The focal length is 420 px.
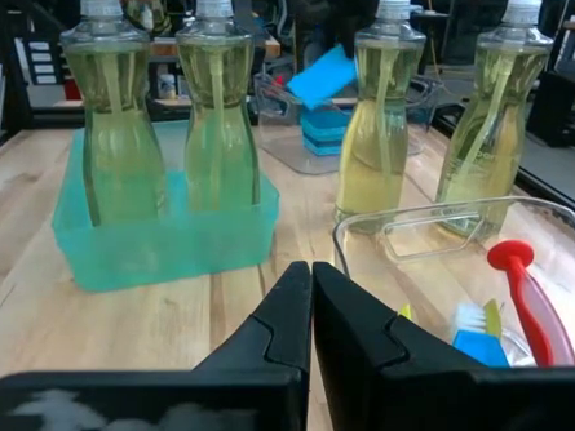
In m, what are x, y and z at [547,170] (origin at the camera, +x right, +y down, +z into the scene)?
(1.781, -0.305, 2.891)

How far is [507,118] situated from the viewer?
39.5cm

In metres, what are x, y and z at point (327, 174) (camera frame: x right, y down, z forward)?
(0.054, -0.055, 0.569)

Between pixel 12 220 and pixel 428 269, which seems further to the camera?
pixel 12 220

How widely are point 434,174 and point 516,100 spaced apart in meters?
0.200

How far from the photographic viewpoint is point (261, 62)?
70.8 centimetres

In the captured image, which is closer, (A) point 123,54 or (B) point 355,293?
(B) point 355,293

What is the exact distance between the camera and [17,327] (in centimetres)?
31.1

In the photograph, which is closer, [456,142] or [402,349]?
[402,349]

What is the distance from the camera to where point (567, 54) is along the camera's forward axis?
346.0 centimetres

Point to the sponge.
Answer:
(323, 78)

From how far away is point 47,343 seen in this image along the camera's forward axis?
0.298 meters

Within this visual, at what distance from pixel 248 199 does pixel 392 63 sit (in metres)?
0.174

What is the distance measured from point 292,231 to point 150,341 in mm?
189

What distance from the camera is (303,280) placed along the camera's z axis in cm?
9.3

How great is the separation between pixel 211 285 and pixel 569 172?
3240 mm

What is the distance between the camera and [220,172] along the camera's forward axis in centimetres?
35.6

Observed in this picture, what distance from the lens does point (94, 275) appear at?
0.341 meters
